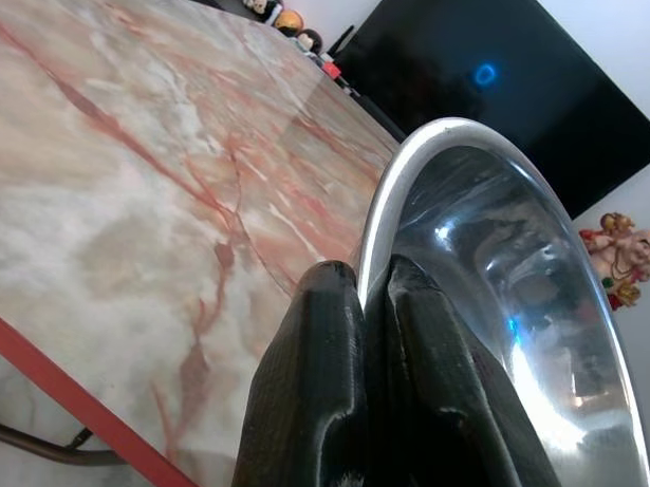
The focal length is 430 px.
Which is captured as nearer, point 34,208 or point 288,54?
point 34,208

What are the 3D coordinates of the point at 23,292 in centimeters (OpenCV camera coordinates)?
(-12.4, 2.0, 17.4)

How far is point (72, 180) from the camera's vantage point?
234 millimetres

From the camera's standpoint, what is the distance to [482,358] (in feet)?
0.213

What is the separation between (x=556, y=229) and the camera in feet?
0.618

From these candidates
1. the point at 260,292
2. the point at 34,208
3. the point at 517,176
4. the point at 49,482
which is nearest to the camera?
the point at 517,176

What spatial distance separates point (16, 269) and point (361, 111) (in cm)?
82.4

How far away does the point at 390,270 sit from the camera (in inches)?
3.53

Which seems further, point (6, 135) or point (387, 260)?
point (6, 135)

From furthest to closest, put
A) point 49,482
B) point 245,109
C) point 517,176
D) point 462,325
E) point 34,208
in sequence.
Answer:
1. point 49,482
2. point 245,109
3. point 34,208
4. point 517,176
5. point 462,325

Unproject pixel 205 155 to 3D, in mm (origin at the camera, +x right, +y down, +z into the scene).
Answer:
(-98, -71, 347)

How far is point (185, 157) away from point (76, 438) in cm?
62.0

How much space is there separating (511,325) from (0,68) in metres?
0.326

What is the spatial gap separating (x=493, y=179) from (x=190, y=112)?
0.301 meters

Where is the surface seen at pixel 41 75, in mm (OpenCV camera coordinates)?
(-187, -111, 280)

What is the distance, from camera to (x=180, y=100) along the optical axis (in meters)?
0.383

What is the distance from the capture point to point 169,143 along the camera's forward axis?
325 mm

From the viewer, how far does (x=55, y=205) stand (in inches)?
8.44

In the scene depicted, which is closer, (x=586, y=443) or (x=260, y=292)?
(x=586, y=443)

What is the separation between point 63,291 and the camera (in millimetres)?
186

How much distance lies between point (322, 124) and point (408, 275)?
0.596 meters

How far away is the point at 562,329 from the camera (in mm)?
198

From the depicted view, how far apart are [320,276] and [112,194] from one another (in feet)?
0.687
